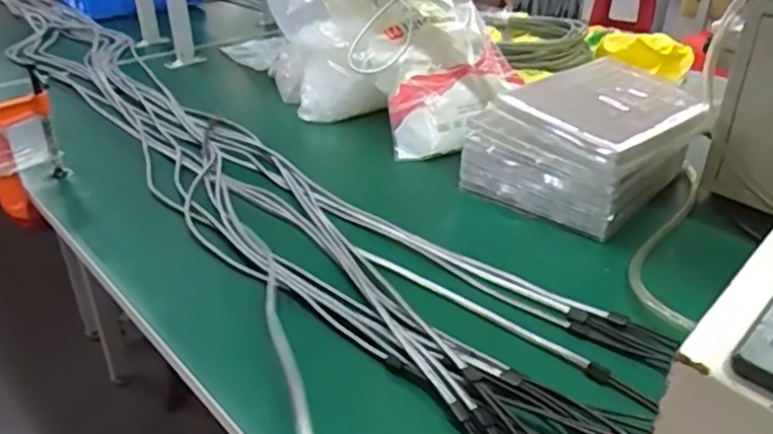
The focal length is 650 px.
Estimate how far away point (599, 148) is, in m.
0.84
